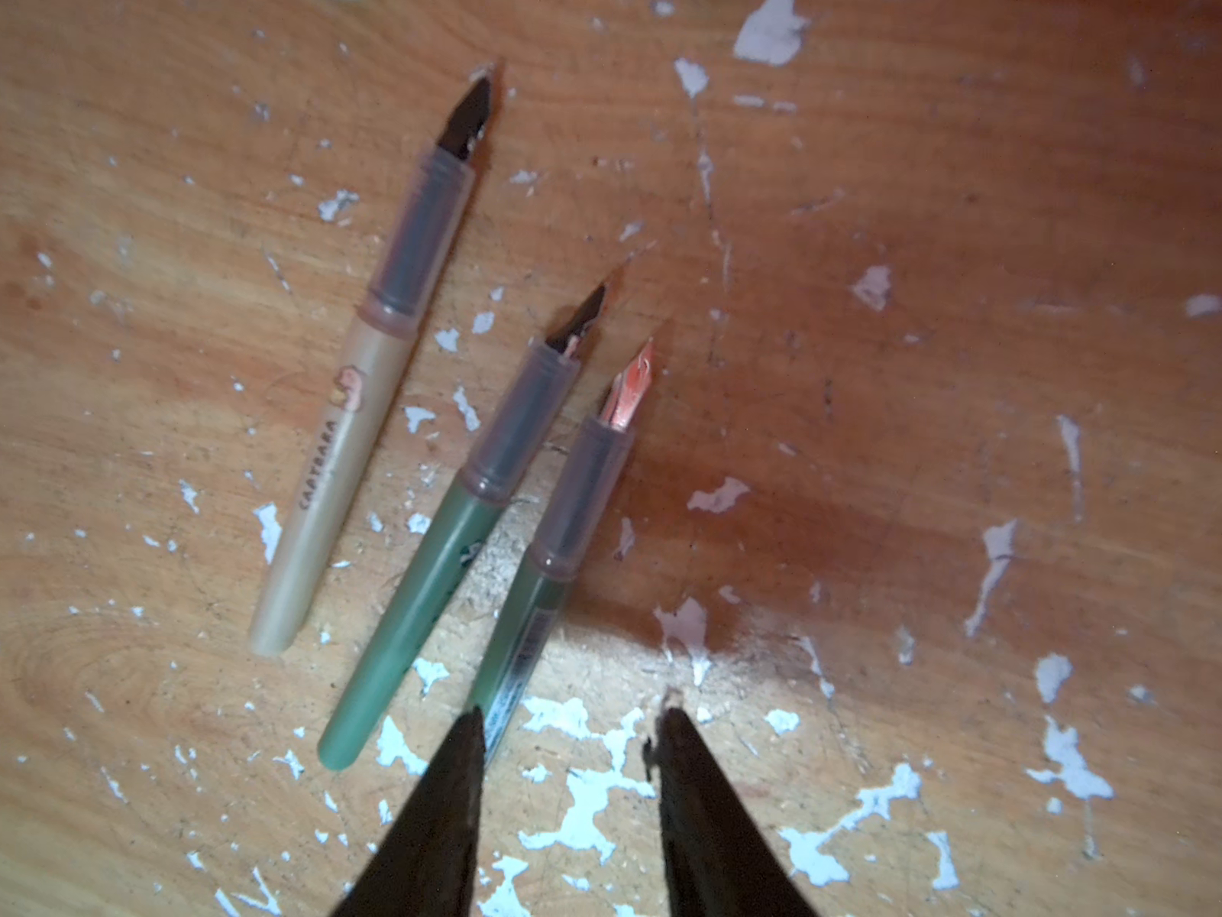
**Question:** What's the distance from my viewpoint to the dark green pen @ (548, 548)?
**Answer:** 10.2 centimeters.

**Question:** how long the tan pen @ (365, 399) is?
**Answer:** 12.4 centimeters.

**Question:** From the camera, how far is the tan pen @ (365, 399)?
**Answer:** 10.4 centimeters.

